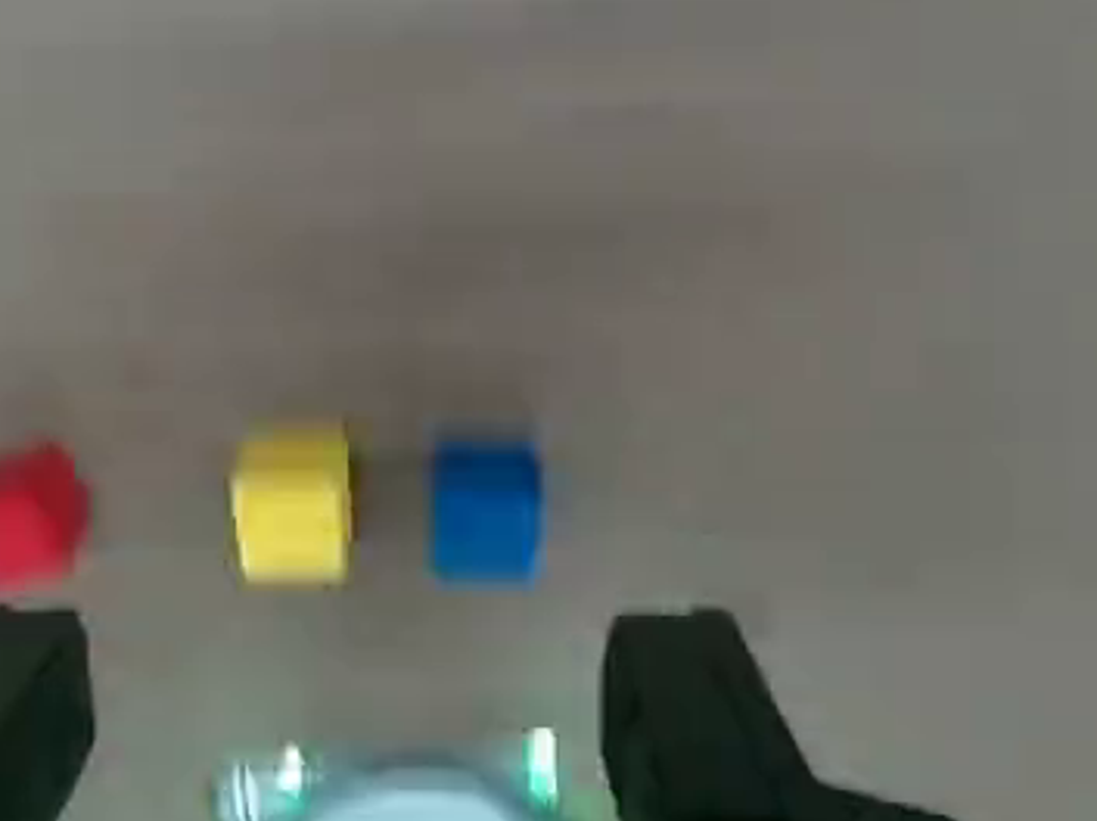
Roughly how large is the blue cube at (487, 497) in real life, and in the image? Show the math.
Actual span: about 6.6 cm
Endpoints: (487, 440), (487, 579)
Span in pixels = 579 - 440 = 139 px
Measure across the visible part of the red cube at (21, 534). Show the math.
Actual span: about 6.1 cm
Endpoints: (0, 459), (35, 582)
Span in pixels = sqrt((35 - 0)^2 + (582 - 459)^2) = 128 px
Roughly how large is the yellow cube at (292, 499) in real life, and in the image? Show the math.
Actual span: about 7.2 cm
Endpoints: (292, 427), (292, 579)
Span in pixels = 579 - 427 = 152 px
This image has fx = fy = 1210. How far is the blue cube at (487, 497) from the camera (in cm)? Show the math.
Distance from the camera = focal length * actual span / span in pixels = 1210 * 6.6 / 139 = 57.5 cm
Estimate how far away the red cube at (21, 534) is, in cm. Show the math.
Distance from the camera = focal length * actual span / span in pixels = 1210 * 6.1 / 128 = 57.7 cm
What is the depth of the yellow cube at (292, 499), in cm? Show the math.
Distance from the camera = focal length * actual span / span in pixels = 1210 * 7.2 / 152 = 57.3 cm
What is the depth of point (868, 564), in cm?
61.9
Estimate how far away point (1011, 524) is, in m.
0.61
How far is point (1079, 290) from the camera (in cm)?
55.9
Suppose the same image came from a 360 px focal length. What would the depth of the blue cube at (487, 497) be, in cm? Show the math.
Distance from the camera = focal length * actual span / span in pixels = 360 * 6.6 / 139 = 17.1 cm
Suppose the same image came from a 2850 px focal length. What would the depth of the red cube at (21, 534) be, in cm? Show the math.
Distance from the camera = focal length * actual span / span in pixels = 2850 * 6.1 / 128 = 135.8 cm
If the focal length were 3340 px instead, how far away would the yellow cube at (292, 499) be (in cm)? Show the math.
Distance from the camera = focal length * actual span / span in pixels = 3340 * 7.2 / 152 = 158.2 cm
